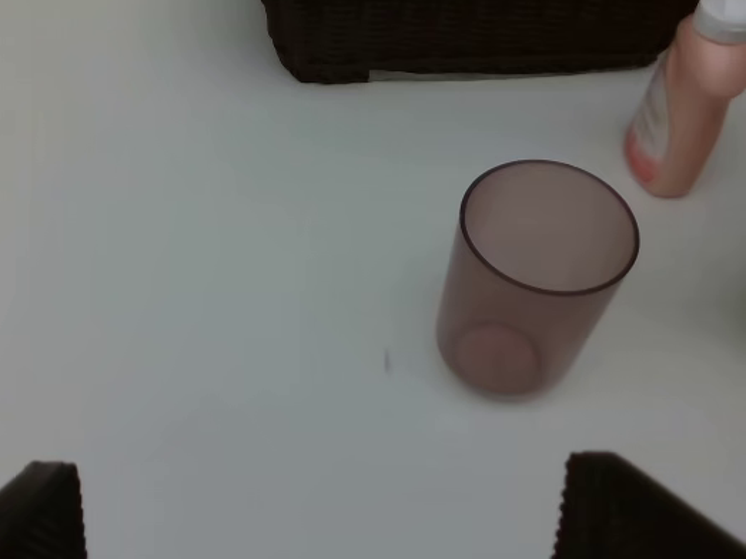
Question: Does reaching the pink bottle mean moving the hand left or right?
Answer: right

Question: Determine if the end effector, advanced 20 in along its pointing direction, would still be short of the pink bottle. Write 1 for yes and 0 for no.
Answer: 0

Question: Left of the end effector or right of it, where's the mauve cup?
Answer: right

